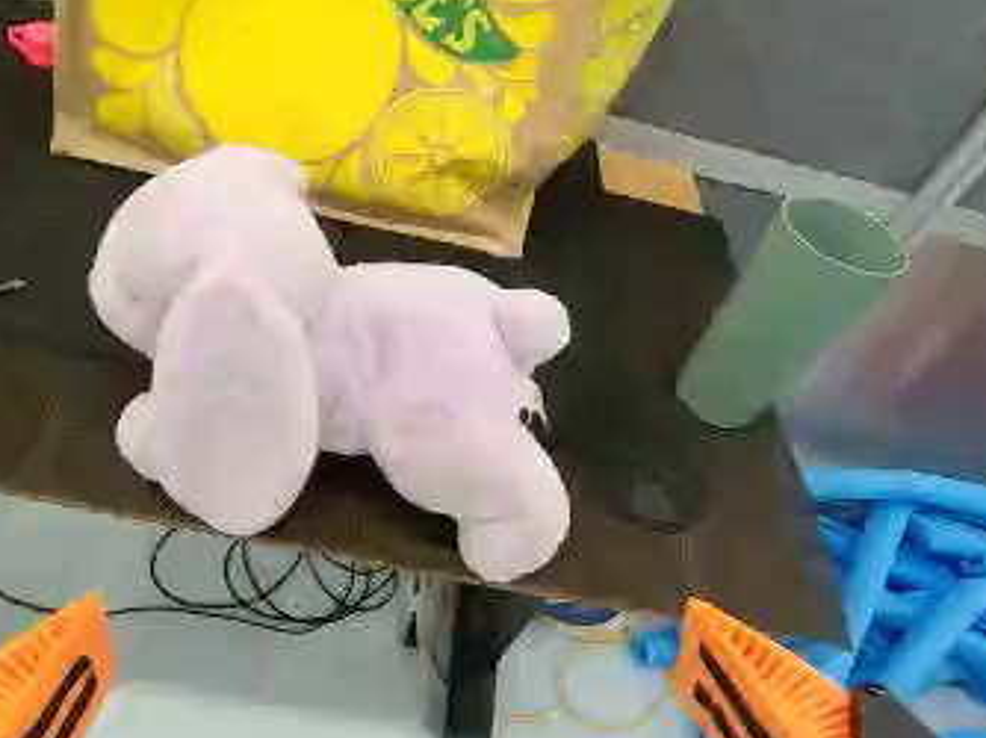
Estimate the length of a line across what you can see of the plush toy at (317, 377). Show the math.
True span ≈ 28.3 cm
Edge pixels: (96, 263), (568, 507)
Span in the image = √((568 - 96)² + (507 - 263)²) = 531 px
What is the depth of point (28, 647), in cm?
15.6
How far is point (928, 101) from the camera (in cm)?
76.5
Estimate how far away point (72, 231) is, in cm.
55.7
